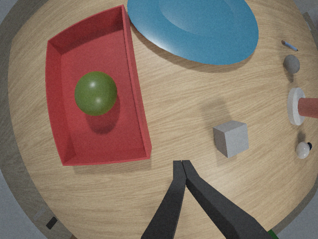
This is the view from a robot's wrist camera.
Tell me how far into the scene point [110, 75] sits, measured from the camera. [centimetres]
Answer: 16.6 cm
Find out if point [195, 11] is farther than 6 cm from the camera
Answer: yes
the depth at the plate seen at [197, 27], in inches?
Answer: 6.1 in
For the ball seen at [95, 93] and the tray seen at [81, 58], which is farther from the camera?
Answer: the tray
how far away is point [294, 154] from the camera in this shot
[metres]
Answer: 0.186 m
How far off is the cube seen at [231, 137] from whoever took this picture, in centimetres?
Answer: 14.1 cm
